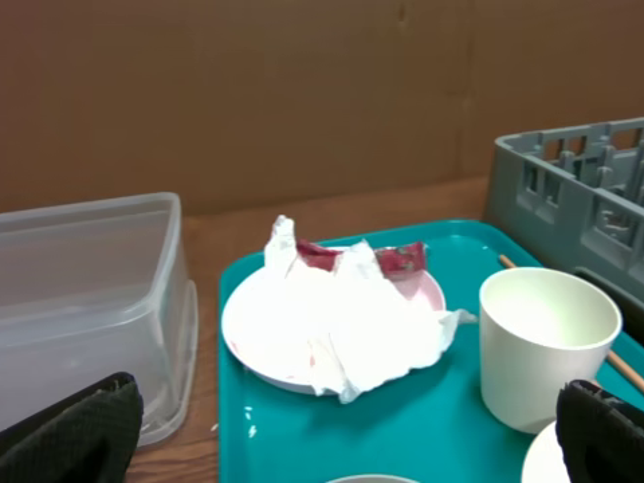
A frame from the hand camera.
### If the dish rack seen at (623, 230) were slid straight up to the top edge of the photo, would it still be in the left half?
no

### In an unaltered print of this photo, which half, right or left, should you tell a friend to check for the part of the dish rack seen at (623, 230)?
right

